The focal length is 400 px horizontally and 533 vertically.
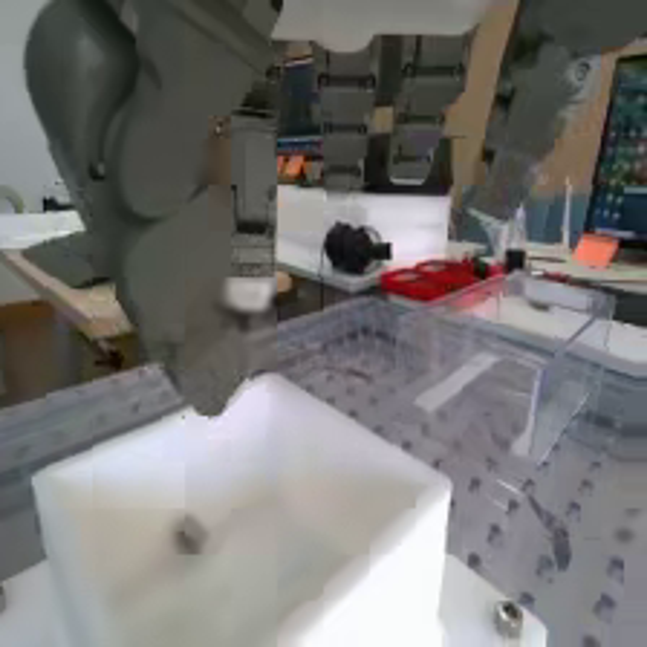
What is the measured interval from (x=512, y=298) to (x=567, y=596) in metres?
0.254

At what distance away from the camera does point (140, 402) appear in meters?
0.314

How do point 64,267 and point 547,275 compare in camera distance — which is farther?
point 547,275

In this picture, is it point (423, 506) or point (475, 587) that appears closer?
point (423, 506)

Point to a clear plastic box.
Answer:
(556,362)

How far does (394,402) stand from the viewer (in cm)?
31.2

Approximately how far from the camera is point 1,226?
1281mm

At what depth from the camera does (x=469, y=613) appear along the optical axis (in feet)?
0.536

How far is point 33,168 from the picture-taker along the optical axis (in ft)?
8.137

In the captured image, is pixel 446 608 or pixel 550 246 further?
pixel 550 246

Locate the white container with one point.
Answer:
(388, 541)

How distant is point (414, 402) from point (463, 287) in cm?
61.5

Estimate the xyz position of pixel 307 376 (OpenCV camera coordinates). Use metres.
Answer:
(-0.018, 0.036, 0.351)

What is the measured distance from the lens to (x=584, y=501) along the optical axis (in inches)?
8.92

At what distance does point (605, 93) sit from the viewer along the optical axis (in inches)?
90.34

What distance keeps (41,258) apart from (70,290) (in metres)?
0.316

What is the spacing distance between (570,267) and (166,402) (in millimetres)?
1193

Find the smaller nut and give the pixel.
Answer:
(189, 535)

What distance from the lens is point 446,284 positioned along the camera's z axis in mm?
878

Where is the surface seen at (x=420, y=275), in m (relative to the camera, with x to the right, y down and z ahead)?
(0.217, -0.082, 0.929)
